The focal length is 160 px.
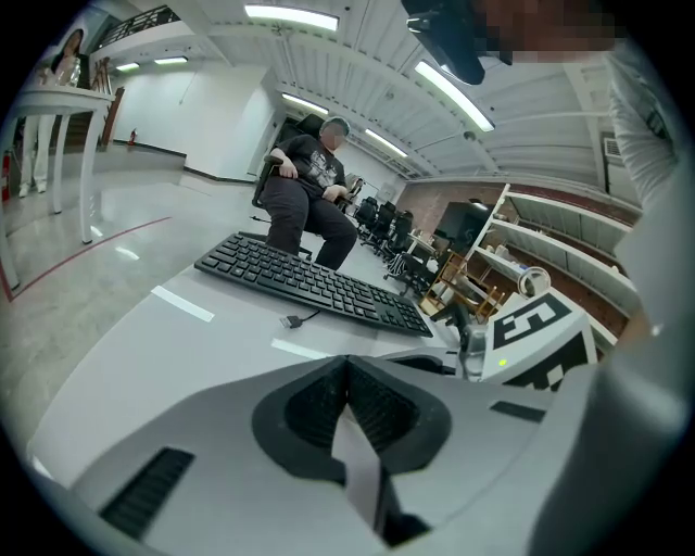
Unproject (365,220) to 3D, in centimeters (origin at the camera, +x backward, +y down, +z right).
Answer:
(-422.1, -155.7, 49.5)

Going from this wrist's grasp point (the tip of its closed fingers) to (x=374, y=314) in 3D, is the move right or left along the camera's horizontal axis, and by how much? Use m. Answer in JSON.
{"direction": "right", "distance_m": 0.039}

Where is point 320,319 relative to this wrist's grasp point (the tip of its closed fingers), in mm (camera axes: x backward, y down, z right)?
(-121, 6, -46)

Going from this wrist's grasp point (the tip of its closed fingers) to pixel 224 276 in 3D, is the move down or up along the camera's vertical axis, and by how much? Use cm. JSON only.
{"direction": "up", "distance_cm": 5.7}

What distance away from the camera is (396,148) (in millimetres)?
3248

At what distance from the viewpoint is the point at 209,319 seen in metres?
0.138

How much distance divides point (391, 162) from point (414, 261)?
439.8 cm

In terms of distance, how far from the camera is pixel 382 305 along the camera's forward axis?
32.2cm

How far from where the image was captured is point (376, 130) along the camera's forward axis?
10.621 feet

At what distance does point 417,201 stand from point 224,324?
538.5cm

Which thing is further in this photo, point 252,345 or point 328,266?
point 328,266

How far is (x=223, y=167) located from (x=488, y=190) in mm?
5488

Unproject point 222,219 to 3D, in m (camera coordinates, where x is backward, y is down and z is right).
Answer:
(-1.323, -0.580, -1.220)

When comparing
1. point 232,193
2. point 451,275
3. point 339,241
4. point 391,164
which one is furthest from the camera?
point 391,164

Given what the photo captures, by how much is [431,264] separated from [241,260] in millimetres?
2006

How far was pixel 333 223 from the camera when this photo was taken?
0.898 meters

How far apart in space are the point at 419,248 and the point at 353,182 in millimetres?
1837

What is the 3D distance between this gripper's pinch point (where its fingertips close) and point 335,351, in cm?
9.8

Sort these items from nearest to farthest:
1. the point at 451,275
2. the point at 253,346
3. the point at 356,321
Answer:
1. the point at 253,346
2. the point at 356,321
3. the point at 451,275

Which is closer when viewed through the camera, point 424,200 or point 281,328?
point 281,328

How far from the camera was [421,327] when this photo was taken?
1.063 feet

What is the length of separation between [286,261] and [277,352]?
0.166 m

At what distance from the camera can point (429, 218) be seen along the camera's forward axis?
12.138ft

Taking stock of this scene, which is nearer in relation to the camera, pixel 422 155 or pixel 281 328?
pixel 281 328

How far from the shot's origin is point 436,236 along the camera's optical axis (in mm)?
2859

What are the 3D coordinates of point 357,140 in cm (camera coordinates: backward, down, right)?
(-413.2, -425.3, 33.5)

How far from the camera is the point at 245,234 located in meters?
1.099
